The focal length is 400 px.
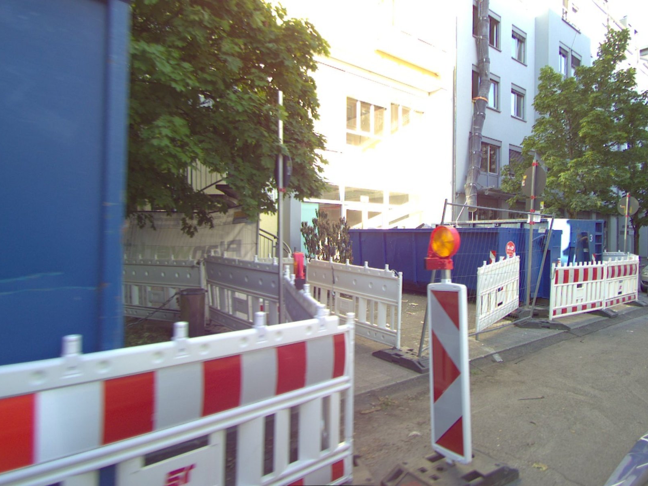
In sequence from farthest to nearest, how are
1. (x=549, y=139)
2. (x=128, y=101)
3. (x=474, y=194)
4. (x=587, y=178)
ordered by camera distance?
(x=474, y=194), (x=549, y=139), (x=587, y=178), (x=128, y=101)

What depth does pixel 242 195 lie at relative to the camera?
15.9 ft

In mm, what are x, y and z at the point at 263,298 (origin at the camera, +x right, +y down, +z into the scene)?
(-1332, 1188, 8965)

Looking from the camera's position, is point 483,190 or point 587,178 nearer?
point 587,178

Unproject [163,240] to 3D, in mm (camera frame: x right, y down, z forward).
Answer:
(-2800, -37, 7050)

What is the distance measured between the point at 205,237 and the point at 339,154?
8.85 m

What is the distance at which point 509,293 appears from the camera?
711 centimetres

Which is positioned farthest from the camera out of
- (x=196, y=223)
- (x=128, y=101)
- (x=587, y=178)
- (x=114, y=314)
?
(x=587, y=178)

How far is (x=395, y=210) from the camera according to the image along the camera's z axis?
61.7ft

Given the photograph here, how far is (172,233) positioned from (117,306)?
1621 mm

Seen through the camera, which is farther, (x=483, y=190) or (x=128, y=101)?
(x=483, y=190)

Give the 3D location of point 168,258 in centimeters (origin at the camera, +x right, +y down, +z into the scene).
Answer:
(-250, 24, 651)

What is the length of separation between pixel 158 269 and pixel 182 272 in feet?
1.97

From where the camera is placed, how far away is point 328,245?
438 inches

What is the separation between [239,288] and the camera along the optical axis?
5313mm

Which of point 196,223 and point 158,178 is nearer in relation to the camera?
point 158,178

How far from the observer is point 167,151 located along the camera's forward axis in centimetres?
428

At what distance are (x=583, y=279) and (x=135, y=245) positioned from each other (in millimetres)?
8446

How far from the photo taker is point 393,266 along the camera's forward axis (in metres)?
11.6

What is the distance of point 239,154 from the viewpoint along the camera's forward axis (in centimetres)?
550

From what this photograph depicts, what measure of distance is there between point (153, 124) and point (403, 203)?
51.5 ft

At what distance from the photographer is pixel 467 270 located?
9.35 m

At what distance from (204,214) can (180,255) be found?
902mm
